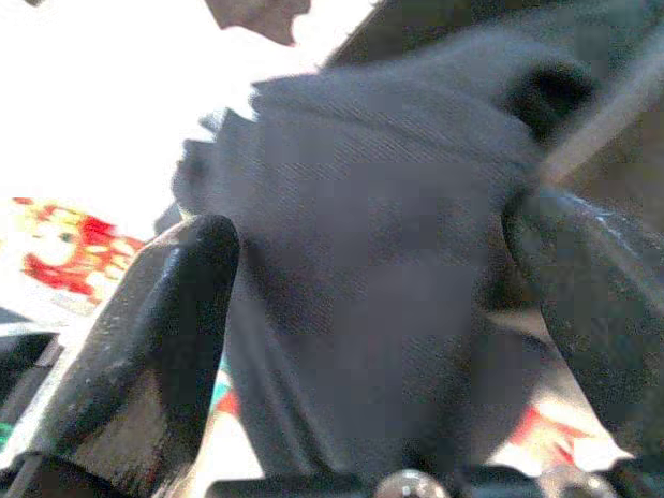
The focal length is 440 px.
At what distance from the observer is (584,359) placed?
7.5cm

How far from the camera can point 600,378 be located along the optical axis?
0.071 meters

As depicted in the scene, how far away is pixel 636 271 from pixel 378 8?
31.5 centimetres

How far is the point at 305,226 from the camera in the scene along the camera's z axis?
0.327ft

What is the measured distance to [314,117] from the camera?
0.332 ft

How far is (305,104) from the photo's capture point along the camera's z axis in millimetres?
103

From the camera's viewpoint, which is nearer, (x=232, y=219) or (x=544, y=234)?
(x=544, y=234)

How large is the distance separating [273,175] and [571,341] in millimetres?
72

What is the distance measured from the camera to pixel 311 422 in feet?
0.329

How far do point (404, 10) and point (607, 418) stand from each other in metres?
0.314

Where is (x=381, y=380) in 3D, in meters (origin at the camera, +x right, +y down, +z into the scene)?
(0.011, 0.029, 0.096)

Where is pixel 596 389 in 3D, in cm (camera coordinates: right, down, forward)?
(4.4, 2.3, 7.2)

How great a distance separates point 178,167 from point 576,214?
0.339 feet

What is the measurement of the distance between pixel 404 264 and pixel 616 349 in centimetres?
4.2

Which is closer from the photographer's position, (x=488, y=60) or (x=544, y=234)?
(x=544, y=234)

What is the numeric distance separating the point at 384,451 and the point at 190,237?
0.200 feet

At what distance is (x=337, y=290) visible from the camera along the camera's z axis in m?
0.099

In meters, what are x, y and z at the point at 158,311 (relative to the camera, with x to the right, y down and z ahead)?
(-0.024, 0.009, 0.061)

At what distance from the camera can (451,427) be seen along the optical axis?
0.316 ft

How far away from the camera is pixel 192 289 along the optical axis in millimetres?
69
